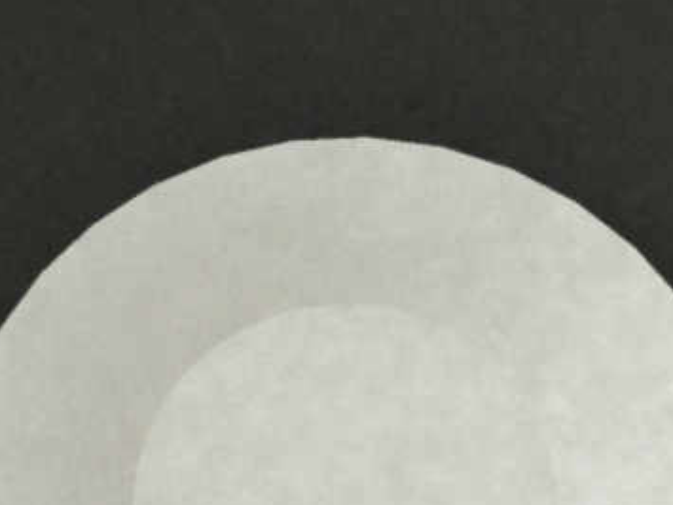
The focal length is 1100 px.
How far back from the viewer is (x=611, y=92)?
8.38 inches

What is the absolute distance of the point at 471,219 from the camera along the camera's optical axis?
0.201 metres

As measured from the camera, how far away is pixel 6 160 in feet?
0.694

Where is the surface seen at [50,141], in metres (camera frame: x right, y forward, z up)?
(-0.056, 0.211, 0.022)

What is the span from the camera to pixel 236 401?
0.216m

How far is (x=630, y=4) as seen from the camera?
0.210 m

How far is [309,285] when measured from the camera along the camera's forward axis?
0.211m

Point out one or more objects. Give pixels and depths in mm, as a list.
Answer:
- plate (353, 428): 218 mm

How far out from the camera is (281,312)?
21.4 cm

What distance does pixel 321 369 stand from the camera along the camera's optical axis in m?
0.216
